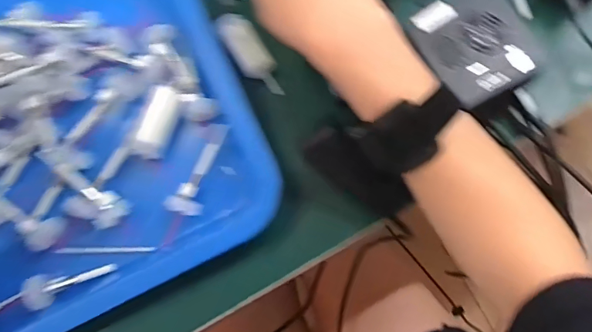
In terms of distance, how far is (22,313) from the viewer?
32.0 cm

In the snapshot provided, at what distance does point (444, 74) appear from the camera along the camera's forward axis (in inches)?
11.03

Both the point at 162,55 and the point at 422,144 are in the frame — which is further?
the point at 162,55

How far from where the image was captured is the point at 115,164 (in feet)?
1.092

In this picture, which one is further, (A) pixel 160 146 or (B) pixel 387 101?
(A) pixel 160 146

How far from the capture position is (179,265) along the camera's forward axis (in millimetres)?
304

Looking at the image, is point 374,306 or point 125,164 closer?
point 125,164

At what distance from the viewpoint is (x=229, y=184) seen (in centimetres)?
32.9

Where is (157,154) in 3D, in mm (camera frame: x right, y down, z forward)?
(-90, -9, 332)

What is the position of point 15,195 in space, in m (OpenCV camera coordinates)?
(-0.178, 0.018, 0.340)

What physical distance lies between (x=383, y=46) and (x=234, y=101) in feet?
0.415

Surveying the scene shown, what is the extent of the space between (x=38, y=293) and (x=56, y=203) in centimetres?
5.6

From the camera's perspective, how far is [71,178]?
334mm

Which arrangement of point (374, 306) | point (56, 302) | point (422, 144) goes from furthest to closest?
point (374, 306) > point (56, 302) > point (422, 144)

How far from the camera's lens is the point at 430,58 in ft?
0.936

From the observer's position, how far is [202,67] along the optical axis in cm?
33.2

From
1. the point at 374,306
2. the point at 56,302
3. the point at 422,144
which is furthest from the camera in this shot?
the point at 374,306

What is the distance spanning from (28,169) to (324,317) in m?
0.308

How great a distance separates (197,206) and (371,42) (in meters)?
0.164

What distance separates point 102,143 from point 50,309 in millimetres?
109

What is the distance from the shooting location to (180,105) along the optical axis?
1.097 feet

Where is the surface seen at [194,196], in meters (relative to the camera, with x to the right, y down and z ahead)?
(-0.064, 0.020, 0.327)

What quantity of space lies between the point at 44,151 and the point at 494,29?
0.301 metres
